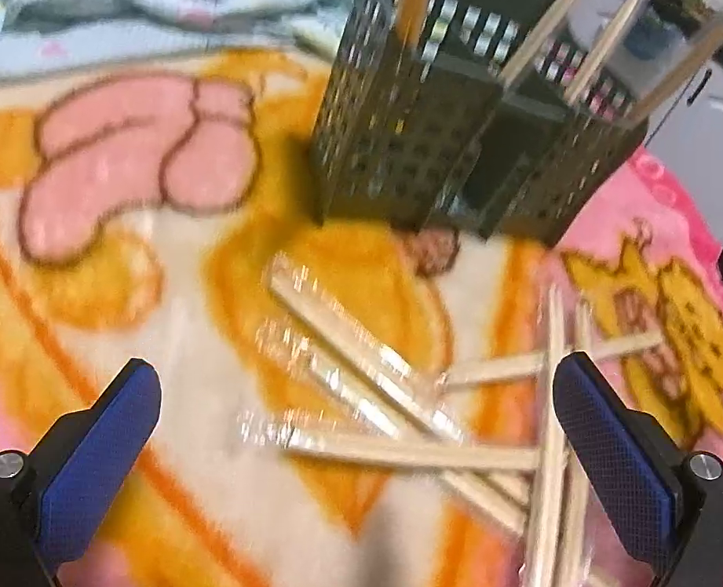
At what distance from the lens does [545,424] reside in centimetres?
21.6

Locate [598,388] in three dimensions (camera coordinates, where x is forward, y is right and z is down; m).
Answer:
(0.096, 0.052, 0.022)

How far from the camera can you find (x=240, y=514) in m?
0.159

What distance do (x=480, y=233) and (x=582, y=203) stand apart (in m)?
0.073

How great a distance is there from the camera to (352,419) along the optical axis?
0.196m

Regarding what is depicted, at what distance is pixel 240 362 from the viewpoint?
195 mm

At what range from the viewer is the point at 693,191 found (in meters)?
1.236

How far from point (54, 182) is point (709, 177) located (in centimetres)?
159.3

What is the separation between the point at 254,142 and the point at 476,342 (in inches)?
6.79

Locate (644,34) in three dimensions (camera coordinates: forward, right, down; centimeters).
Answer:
(100.3, 77.6, -66.7)

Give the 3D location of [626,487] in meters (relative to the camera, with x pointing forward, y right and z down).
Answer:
(0.078, 0.050, 0.039)

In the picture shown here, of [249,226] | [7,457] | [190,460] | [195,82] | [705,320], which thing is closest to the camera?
[7,457]

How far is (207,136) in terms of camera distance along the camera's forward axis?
0.267 meters

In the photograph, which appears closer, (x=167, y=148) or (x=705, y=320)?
(x=167, y=148)

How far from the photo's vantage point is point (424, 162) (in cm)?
23.8

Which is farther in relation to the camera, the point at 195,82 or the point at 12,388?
the point at 195,82

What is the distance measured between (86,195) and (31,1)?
0.183 metres

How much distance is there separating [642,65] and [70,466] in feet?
4.918

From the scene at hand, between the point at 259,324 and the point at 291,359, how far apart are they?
21mm

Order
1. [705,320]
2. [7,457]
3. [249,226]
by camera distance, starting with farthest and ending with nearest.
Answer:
[705,320], [249,226], [7,457]

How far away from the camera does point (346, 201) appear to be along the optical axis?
25.3cm

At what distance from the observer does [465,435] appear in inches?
8.22

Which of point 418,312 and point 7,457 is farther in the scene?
point 418,312
